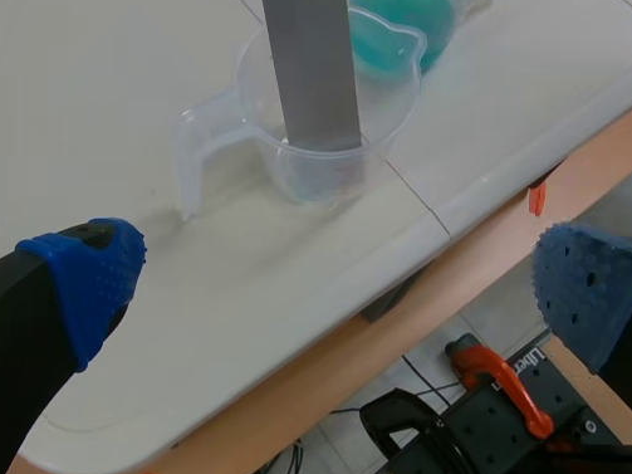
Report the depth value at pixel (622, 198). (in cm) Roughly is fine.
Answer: 137 cm
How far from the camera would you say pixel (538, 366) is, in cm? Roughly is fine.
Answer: 48 cm
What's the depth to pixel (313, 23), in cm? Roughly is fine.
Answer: 25 cm
